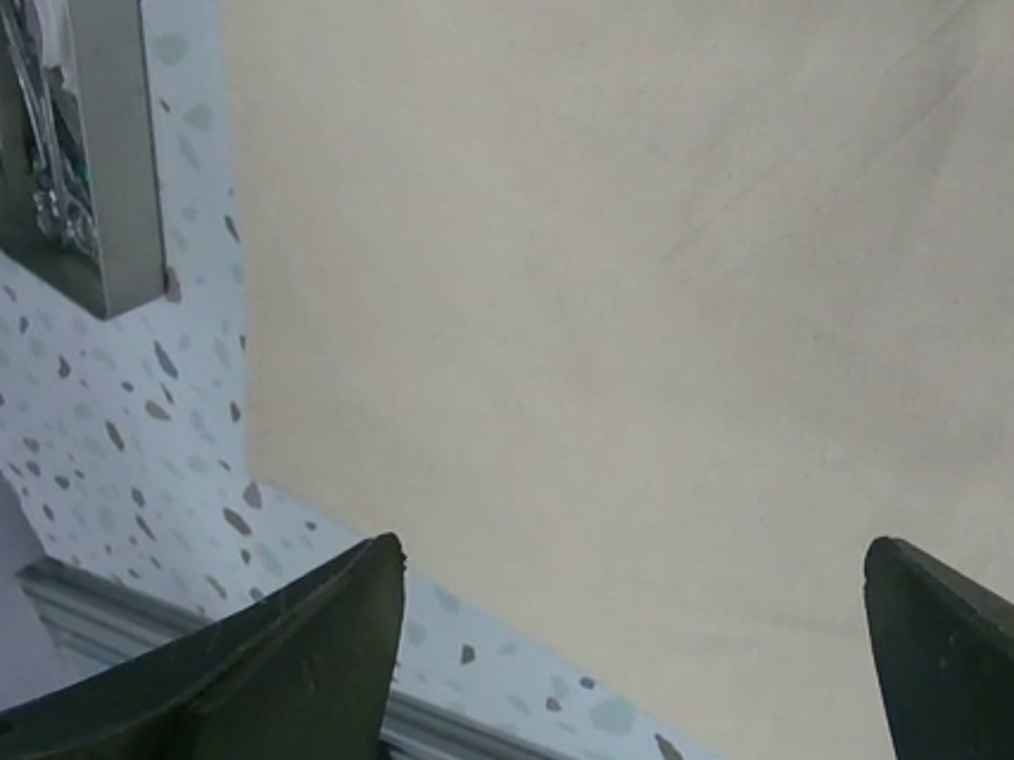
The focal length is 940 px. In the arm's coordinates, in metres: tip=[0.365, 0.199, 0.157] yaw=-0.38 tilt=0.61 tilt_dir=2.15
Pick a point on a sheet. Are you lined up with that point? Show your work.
Sheet: pixel (725, 222)
Going straight down, the gripper lands at: (896, 273)
Offset right in the picture ≈ -0.051 m
Offset up in the picture ≈ 0.007 m
Picture right, in the arm's axes = (cos(yaw), sin(yaw)) = (cos(-0.38), sin(-0.38)) = (0.929, -0.371)
Picture up, in the arm's axes = (-sin(yaw), cos(yaw)) = (0.371, 0.929)
Move = offset right × picture right + offset up × picture up = -0.051 × (0.929, -0.371) + 0.007 × (0.371, 0.929) = (-0.045, 0.025) m
Goal = tip + move = (0.365, 0.199) + (-0.045, 0.025) = (0.320, 0.224) m
Distance to move = √((-0.045)² + 0.025²) = 0.051 m
Lined up (within 0.02 m)? 0.051 ≥ 0.02, so no
